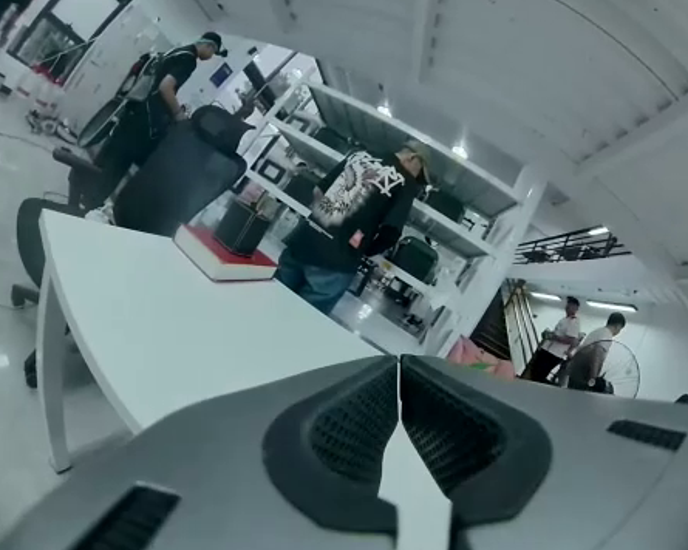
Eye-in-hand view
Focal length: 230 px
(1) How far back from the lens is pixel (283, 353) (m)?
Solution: Roughly 0.45 meters.
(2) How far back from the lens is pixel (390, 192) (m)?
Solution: Roughly 1.03 meters.
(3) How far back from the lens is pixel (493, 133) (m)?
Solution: Roughly 1.78 meters.
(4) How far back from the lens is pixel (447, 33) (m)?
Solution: Roughly 1.23 meters.
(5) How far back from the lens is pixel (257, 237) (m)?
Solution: Roughly 0.65 meters.
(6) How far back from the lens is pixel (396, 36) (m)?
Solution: Roughly 1.57 meters.
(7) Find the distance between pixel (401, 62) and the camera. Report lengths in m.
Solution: Roughly 1.88 meters.
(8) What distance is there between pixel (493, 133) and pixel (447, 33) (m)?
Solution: Roughly 1.10 meters.
